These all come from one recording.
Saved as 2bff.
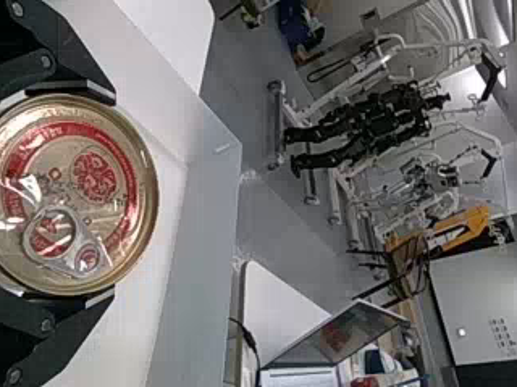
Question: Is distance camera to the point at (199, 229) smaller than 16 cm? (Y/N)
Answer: N

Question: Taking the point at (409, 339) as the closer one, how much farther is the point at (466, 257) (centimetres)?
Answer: 279.5

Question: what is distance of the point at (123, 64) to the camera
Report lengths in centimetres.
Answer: 35.6

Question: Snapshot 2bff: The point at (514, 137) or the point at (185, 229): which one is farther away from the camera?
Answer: point at (514, 137)

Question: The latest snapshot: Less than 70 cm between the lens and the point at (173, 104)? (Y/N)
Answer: Y

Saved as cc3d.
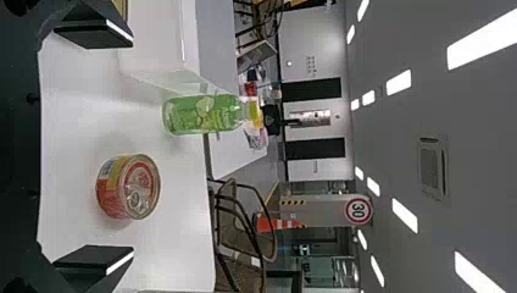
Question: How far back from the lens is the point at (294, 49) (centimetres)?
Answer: 802.9

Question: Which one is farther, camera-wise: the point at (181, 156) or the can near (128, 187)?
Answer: point at (181, 156)

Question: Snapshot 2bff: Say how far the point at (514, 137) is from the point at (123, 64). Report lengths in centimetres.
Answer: 655.1

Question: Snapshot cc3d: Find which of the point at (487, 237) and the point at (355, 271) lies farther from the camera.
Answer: point at (355, 271)

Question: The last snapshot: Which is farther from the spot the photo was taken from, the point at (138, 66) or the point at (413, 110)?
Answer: point at (413, 110)

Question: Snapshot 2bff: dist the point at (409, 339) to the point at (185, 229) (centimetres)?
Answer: 476.2

